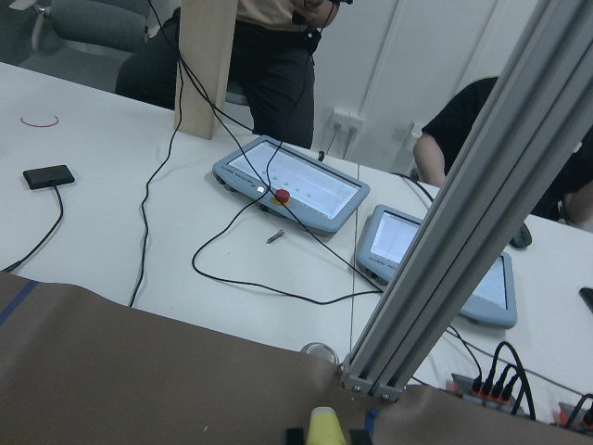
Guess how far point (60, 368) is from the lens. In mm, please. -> The camera is 408 millimeters from point (60, 368).
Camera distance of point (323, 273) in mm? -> Its depth is about 807 millimeters.
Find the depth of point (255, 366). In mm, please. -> Roughly 472 millimeters from the viewpoint.
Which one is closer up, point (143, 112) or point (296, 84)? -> Looks like point (143, 112).
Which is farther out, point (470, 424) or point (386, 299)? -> The more distant is point (470, 424).
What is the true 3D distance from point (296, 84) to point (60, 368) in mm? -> Just about 1104 millimeters.
